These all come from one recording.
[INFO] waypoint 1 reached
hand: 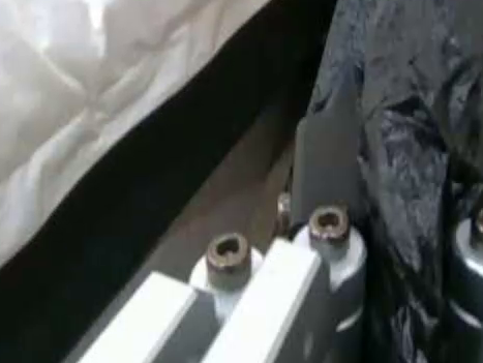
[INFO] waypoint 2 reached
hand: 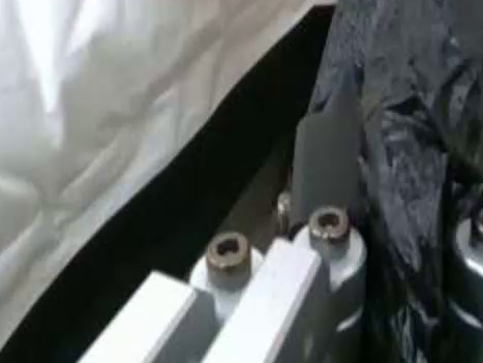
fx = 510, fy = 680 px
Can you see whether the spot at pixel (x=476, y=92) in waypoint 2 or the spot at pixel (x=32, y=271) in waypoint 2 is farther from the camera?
spot at pixel (x=32, y=271) in waypoint 2
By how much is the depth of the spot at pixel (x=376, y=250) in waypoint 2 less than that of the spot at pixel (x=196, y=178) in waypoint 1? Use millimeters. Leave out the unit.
468
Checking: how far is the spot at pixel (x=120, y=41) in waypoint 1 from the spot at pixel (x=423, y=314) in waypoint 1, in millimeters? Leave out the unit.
330
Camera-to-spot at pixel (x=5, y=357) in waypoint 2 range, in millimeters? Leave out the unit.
334
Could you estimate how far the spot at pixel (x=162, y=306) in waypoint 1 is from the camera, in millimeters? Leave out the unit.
89
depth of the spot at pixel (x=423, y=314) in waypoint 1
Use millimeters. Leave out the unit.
96
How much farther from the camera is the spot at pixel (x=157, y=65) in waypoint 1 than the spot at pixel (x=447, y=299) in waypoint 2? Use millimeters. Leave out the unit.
325
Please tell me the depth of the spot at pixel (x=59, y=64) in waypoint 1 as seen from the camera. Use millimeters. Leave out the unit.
352
